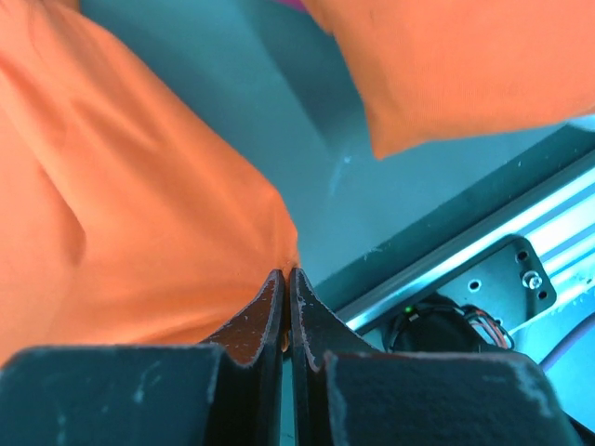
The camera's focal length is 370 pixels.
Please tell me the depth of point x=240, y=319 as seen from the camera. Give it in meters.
Close to 0.092 meters.
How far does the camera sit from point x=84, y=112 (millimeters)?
Somewhere near 201 millimeters.
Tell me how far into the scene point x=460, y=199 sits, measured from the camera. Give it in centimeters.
About 26.5 centimeters.
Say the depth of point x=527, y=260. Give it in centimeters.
Approximately 26.8 centimeters.
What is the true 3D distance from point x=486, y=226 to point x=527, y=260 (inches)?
Somewhere around 1.5 inches.
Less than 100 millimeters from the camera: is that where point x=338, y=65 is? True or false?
false
